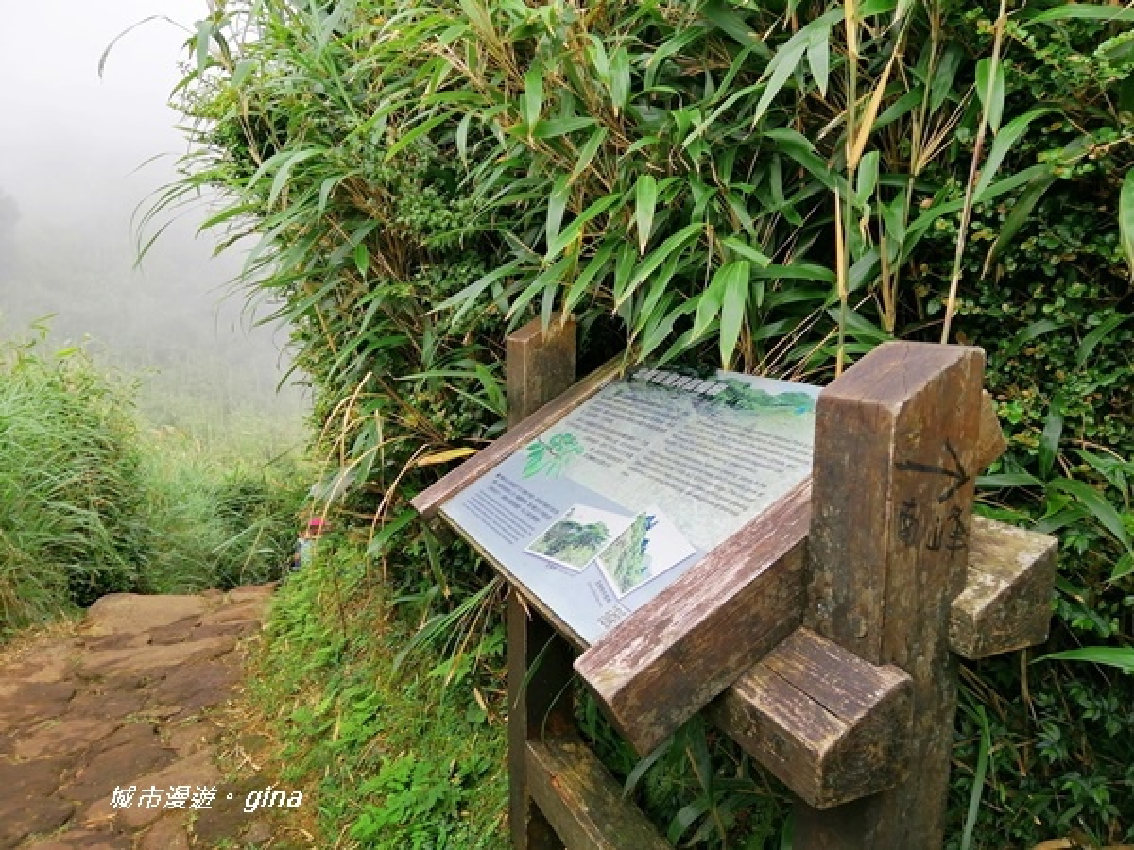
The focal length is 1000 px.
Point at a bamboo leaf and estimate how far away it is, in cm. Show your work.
Location: (792, 59)
Opposite edges: (753, 125), (836, 8)
Size in pixels = sqrt((836 - 753)**2 + (125 - 8)**2) = 143 px
Actual size ~ 22.1 cm
Distance = focal length * actual size / size in pixels = 1000 * 22.1 / 143 = 154.5 cm
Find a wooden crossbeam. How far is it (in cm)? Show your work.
Location: (821, 720)
Opposite edges: (732, 686), (908, 752)
Size in pixels = sqrt((908 - 732)**2 + (752 - 686)**2) = 188 px
Actual size ~ 21.8 cm
Distance = focal length * actual size / size in pixels = 1000 * 21.8 / 188 = 116.0 cm
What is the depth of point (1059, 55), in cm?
142.3
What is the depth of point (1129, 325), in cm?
149.0
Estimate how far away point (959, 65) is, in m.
1.58
